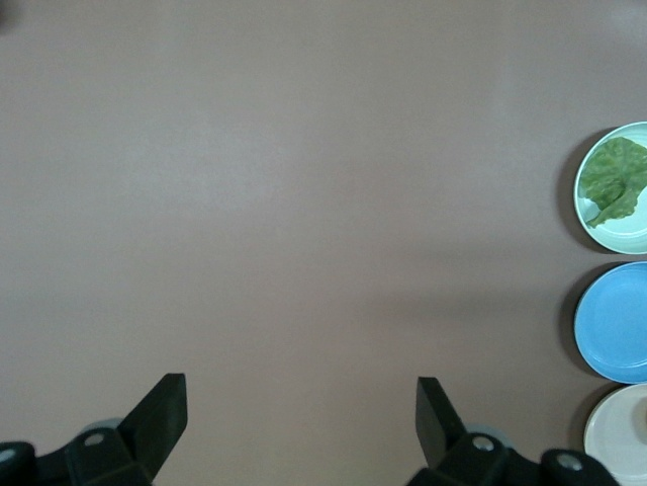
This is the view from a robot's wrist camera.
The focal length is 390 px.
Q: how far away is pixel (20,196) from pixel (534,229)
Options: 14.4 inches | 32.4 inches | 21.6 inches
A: 32.4 inches
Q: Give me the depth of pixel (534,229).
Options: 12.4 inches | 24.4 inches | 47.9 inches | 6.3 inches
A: 24.4 inches
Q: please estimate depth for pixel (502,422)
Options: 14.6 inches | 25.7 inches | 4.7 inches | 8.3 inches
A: 25.7 inches
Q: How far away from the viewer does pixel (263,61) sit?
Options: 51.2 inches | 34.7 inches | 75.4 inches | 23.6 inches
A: 23.6 inches
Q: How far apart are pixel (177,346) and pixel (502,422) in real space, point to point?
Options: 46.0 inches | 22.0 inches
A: 22.0 inches
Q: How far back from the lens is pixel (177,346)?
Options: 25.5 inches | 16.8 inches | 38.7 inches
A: 25.5 inches
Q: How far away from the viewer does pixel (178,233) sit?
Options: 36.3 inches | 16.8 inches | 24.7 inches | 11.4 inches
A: 24.7 inches
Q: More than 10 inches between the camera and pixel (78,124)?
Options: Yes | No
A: Yes
